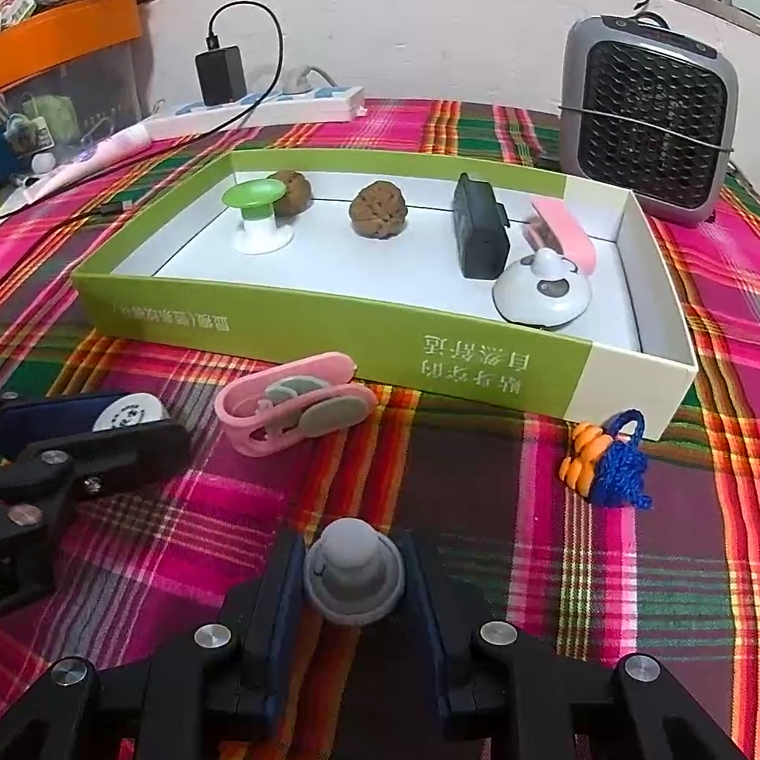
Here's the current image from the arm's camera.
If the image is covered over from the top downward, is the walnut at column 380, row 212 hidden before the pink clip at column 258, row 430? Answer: Yes
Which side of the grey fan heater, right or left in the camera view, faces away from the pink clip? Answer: Right
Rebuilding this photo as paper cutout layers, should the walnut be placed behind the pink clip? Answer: Yes
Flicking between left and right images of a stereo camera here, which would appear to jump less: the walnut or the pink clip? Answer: The walnut
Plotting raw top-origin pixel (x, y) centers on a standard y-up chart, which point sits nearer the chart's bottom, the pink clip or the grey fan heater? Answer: The grey fan heater
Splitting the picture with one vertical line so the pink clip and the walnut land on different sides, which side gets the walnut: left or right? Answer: Right
